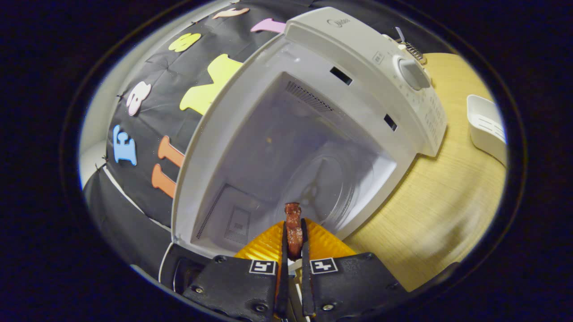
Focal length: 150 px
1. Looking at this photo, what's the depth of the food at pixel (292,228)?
The distance between the lens and the food at pixel (292,228) is 0.109 m.
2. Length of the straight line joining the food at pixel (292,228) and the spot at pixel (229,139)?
As the crow flies, the food at pixel (292,228) to the spot at pixel (229,139) is 0.093 m.
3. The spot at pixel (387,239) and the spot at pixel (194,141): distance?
The straight-line distance between the spot at pixel (387,239) and the spot at pixel (194,141) is 0.260 m.
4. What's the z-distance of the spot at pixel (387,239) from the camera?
The camera sees the spot at pixel (387,239) at a depth of 0.141 m.
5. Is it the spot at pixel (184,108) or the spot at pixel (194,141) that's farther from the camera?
Of the spot at pixel (184,108) and the spot at pixel (194,141), the more distant from the viewpoint is the spot at pixel (184,108).
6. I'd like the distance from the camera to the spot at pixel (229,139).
The spot at pixel (229,139) lies at roughly 0.090 m from the camera.
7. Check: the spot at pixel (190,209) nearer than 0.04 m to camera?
no
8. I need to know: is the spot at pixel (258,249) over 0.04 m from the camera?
yes
